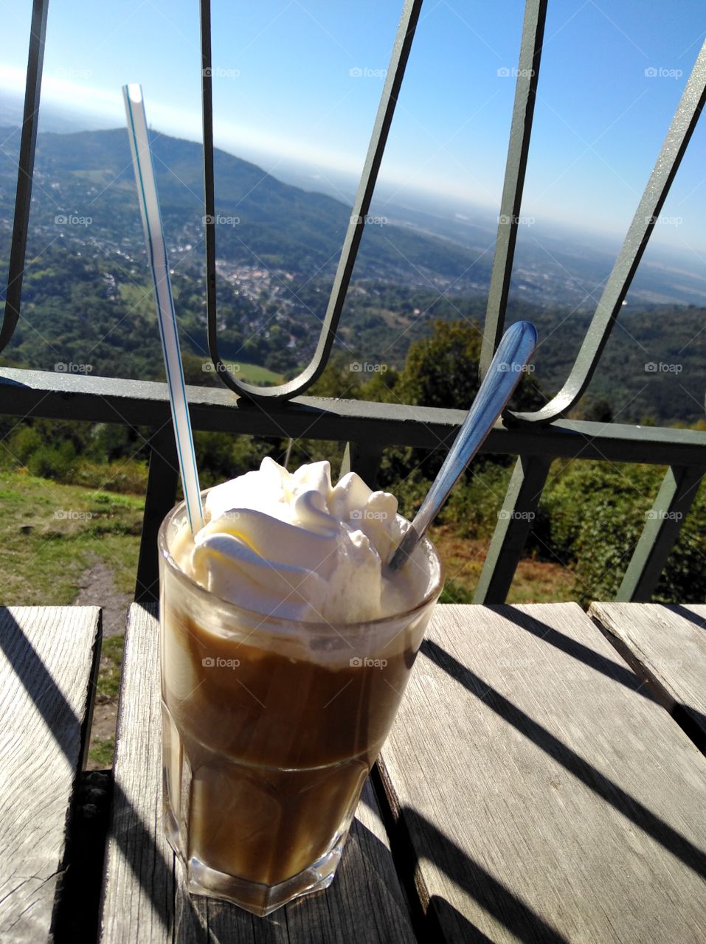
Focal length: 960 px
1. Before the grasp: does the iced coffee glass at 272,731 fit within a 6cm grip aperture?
no
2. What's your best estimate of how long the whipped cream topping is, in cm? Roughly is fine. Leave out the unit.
8
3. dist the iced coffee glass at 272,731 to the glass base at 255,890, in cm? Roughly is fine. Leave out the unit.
7
